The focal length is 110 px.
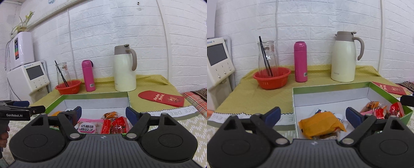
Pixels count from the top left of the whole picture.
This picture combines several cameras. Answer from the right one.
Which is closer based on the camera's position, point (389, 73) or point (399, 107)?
point (399, 107)

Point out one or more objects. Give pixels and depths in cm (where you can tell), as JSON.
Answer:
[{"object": "pink flask", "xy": [300, 62], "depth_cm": 52.8}, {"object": "cream jug", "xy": [344, 59], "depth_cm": 52.2}, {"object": "glass carafe", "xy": [267, 59]}, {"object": "tabletop", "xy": [251, 95], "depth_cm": 41.9}, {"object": "snack packet", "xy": [322, 123], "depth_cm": 20.6}, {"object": "green-rimmed box", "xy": [348, 86], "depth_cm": 36.0}]

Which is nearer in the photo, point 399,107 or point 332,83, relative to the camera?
point 399,107

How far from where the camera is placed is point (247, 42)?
1.727 feet

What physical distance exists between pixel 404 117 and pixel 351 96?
21.3cm

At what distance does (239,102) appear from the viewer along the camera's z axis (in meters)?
0.36

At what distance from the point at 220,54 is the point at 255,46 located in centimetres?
20.9

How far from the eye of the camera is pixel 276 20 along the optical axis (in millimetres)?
506

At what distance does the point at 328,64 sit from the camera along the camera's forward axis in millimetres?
635

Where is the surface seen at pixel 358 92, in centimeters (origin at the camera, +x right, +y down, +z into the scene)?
(17.2, 3.2, 37.7)

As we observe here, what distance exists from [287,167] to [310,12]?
0.64m

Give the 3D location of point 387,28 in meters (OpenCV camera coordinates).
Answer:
(0.533, -0.391, 0.582)

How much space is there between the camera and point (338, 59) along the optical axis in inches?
21.11

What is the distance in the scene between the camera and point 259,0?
44.4 centimetres

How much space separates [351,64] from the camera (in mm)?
532

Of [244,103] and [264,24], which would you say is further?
[264,24]

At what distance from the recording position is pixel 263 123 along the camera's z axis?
85mm

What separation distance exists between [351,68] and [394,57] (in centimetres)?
47.5
